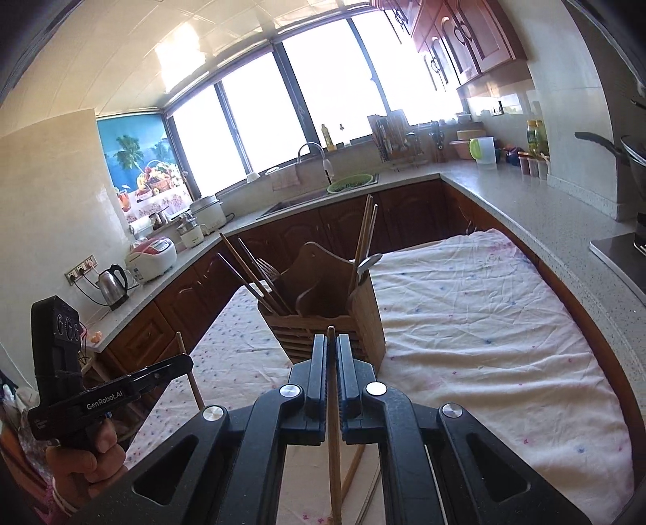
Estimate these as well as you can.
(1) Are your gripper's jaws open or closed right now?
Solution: They are nearly closed, with a thin stick between the tips.
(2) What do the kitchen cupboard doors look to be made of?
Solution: Reddish-brown wood
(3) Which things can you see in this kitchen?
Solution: I can see a utensil holder with chopsticks, a cloth-covered table, a kettle, a rice cooker, a sink with a tap, a green colander, cupboards, windows and a hand holding a black device.
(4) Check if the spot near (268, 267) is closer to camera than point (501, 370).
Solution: no
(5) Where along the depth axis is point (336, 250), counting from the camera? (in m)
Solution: It's 1.500m away.
